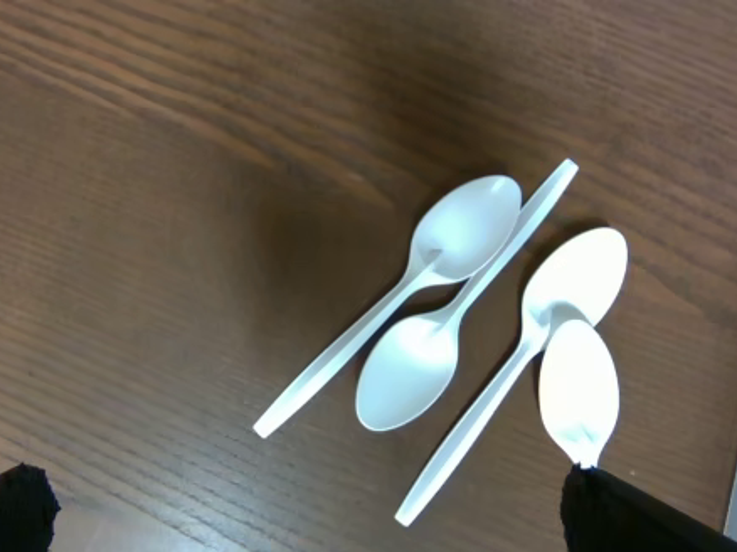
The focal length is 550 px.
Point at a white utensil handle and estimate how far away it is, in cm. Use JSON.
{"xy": [456, 445], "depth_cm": 25.6}
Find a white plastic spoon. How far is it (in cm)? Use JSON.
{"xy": [579, 384], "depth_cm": 25.2}
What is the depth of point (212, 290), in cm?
26.5
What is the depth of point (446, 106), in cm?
27.7
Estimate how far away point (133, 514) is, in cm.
25.3
